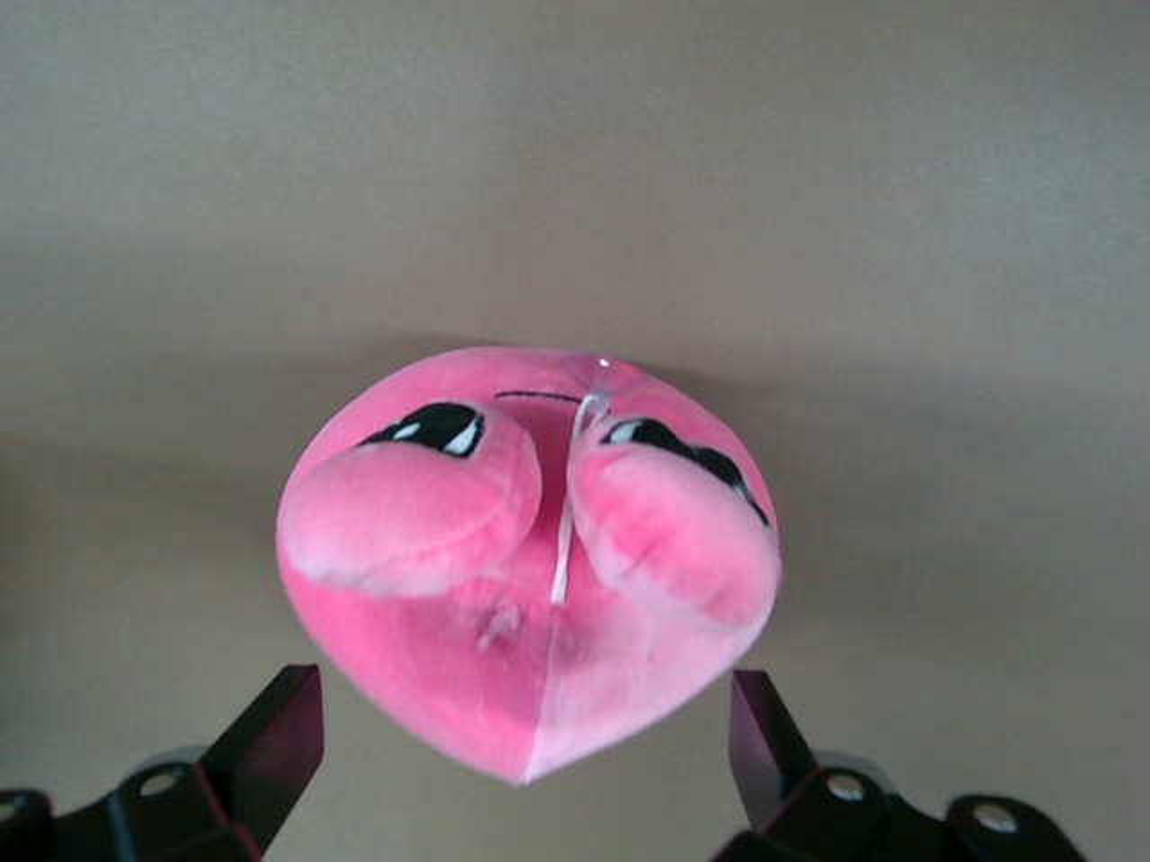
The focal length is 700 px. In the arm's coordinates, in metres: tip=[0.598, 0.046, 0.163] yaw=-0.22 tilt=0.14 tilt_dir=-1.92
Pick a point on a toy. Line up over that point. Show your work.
Toy: pixel (593, 600)
Going straight down, the gripper lands at: (540, 625)
Offset right in the picture ≈ 0.015 m
Offset up in the picture ≈ 0.008 m
Picture right, in the arm's axes = (cos(yaw), sin(yaw)) = (cos(-0.22), sin(-0.22)) = (0.976, -0.218)
Picture up, in the arm's axes = (-sin(yaw), cos(yaw)) = (0.218, 0.976)
Move = offset right × picture right + offset up × picture up = 0.015 × (0.976, -0.218) + 0.008 × (0.218, 0.976) = (0.016, 0.005) m
Target = tip + move = (0.598, 0.046) + (0.016, 0.005) = (0.614, 0.051) m
Length of the move = √(0.016² + 0.005²) = 0.017 m
Lined up before moving (within 0.02 m)? 0.017 < 0.02, so yes
